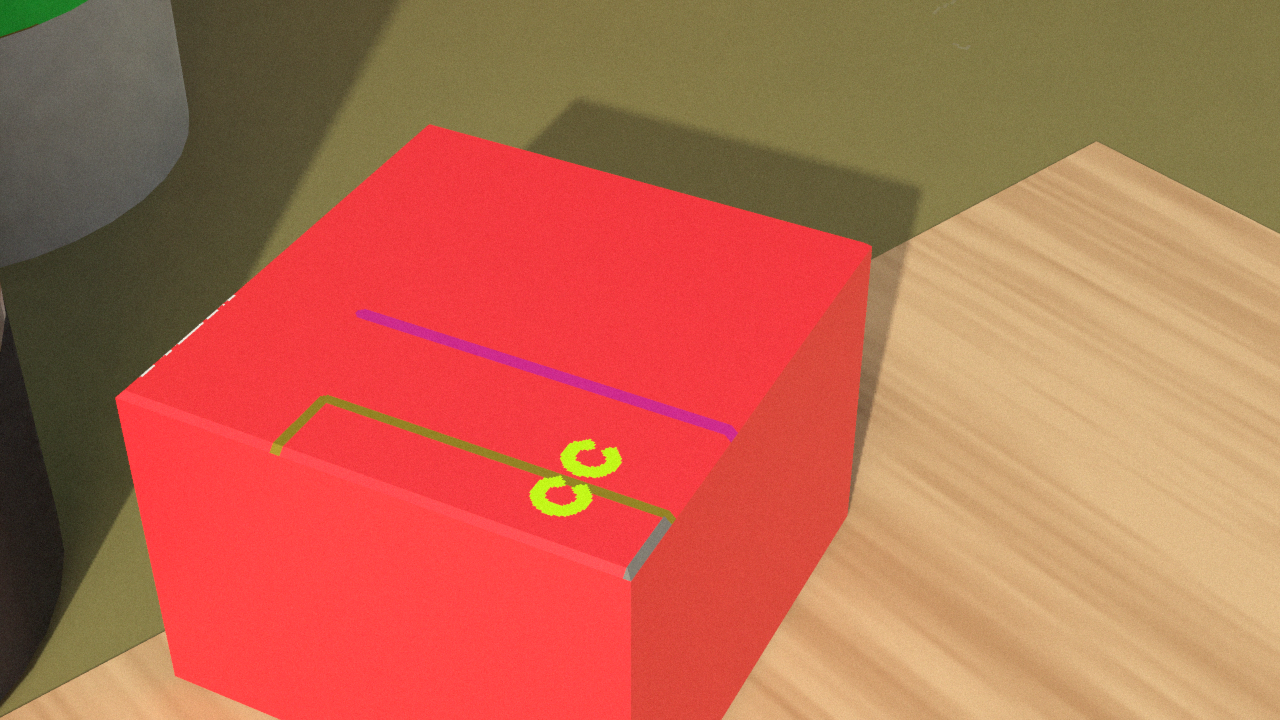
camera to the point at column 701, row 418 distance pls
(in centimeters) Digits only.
20.9
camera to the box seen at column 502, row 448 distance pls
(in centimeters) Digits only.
20.5
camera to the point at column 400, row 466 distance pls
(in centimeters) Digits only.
20.3
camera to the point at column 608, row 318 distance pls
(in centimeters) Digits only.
22.4
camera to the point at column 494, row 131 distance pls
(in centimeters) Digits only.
35.0
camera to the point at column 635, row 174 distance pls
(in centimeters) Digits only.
33.9
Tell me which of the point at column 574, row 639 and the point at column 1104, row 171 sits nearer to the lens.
point at column 574, row 639
